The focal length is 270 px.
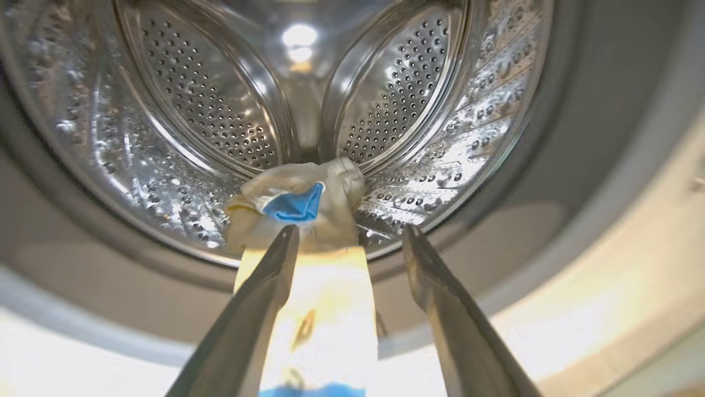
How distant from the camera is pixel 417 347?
0.156 metres

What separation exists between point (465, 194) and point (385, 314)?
103 mm

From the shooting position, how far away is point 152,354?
148mm

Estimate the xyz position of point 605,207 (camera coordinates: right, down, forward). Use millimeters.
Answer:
(106, 5, 107)

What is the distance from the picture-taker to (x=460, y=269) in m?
0.167

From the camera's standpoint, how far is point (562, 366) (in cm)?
17.1

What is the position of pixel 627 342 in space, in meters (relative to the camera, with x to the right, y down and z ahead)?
(0.167, 0.088, 0.151)

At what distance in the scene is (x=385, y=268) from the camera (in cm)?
20.7

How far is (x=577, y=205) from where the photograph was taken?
118mm

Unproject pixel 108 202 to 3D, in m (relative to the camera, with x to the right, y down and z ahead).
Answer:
(-0.180, 0.005, 0.192)

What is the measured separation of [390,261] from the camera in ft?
0.686

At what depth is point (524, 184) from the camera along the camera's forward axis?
0.504 ft

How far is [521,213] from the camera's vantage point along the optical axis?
0.487ft
